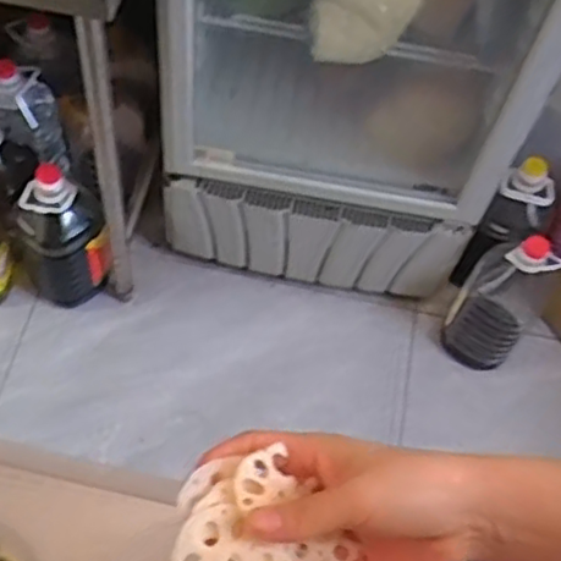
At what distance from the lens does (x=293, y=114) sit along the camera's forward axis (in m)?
1.602

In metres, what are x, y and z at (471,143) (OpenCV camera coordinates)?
(0.354, -0.252, 1.524)

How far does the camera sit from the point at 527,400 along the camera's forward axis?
5.677ft

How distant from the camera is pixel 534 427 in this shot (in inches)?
67.74

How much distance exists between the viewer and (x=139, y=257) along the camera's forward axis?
5.686ft

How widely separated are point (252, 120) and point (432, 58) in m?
0.451

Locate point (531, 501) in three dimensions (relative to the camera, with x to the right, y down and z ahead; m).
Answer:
(0.124, 0.110, 0.389)

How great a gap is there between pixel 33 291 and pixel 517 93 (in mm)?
1034

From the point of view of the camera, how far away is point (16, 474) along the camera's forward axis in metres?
0.555

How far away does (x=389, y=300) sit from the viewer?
5.615ft

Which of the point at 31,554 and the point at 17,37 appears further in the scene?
the point at 17,37

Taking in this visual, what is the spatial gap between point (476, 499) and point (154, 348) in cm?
129.2

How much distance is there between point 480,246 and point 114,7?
87.1 cm

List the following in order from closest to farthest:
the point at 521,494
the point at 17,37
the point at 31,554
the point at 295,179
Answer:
the point at 521,494 < the point at 31,554 < the point at 295,179 < the point at 17,37

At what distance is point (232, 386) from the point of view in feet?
5.224

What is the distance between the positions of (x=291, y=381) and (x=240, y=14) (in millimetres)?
716

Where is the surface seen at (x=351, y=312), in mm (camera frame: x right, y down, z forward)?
(151, 71, 1699)

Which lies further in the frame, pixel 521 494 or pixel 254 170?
pixel 254 170

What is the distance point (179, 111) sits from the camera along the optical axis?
1389mm

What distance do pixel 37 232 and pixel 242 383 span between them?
0.508 metres

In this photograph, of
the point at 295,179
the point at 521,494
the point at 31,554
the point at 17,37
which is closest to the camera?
the point at 521,494

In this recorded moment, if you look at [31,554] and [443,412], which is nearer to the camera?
[31,554]

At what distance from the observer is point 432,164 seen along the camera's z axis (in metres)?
1.593
